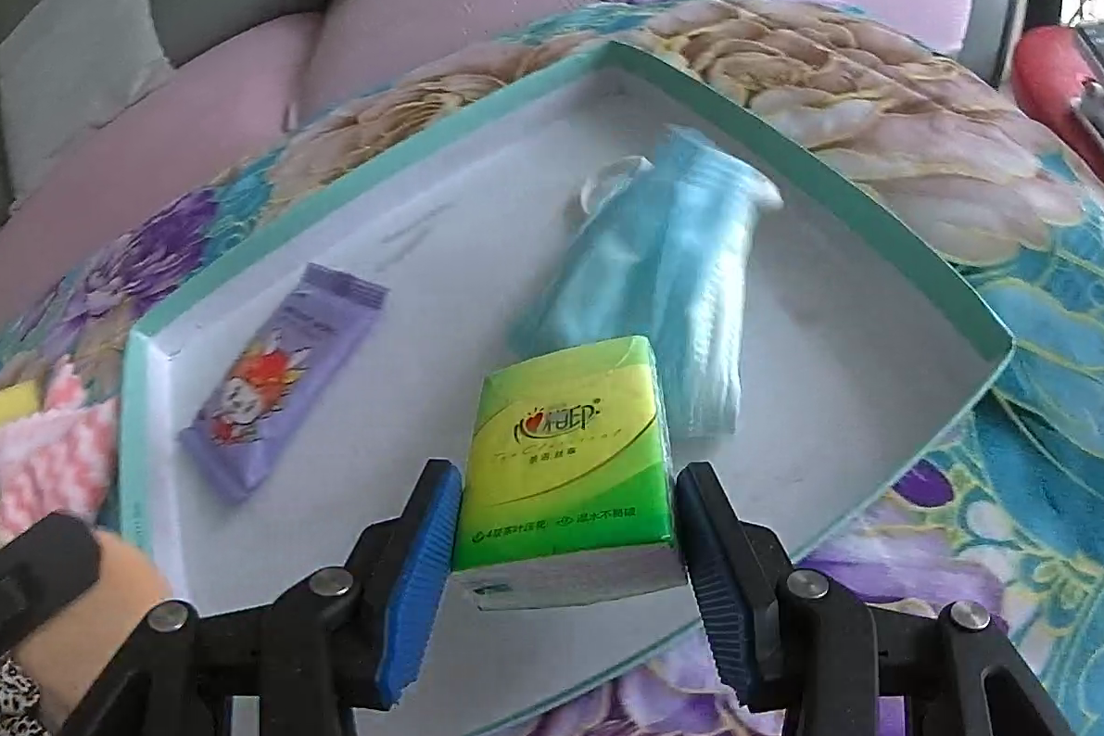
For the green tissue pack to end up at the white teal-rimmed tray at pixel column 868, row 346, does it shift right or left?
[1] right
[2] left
1
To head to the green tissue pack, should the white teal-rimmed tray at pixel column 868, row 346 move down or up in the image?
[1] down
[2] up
1
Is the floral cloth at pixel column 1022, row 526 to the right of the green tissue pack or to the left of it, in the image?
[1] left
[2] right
2
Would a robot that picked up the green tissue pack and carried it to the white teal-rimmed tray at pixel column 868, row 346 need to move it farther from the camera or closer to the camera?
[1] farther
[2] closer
1
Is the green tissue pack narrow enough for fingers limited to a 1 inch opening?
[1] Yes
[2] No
2
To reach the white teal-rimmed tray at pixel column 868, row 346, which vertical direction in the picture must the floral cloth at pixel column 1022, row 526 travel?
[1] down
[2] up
2
